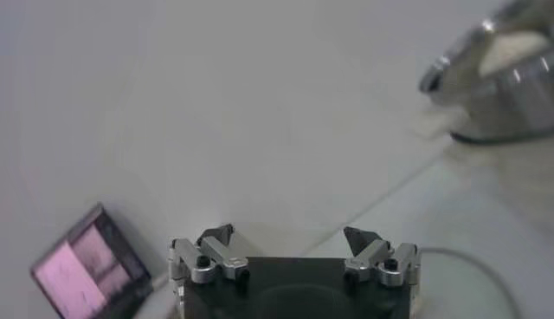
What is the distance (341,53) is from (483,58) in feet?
0.969

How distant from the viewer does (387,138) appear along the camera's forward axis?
65.5 centimetres

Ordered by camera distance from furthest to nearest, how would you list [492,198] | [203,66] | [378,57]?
[203,66]
[378,57]
[492,198]

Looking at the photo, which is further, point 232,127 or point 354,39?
point 232,127

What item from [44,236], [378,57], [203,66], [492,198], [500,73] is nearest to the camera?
[500,73]

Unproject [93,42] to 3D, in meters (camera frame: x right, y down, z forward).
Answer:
(-0.488, -0.323, 0.750)

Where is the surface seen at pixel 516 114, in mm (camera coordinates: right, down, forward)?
(212, -44, 251)

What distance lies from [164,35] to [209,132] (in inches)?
10.32

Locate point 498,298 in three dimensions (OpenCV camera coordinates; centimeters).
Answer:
(24.8, 15.0, 31.7)

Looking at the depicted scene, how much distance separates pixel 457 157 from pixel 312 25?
446 millimetres

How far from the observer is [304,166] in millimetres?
703

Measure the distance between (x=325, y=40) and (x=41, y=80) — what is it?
0.795m

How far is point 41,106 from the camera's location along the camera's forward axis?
81.1cm

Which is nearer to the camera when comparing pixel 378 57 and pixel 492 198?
pixel 492 198

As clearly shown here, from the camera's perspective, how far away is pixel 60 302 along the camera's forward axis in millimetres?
871

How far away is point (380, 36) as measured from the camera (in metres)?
0.616

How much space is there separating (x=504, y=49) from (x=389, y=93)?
0.873ft

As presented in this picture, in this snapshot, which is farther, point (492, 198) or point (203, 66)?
point (203, 66)

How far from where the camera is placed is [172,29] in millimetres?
697

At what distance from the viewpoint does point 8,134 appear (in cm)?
84.9

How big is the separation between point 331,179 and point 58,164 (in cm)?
79.3

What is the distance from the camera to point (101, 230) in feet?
2.644

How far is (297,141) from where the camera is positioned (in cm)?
69.4
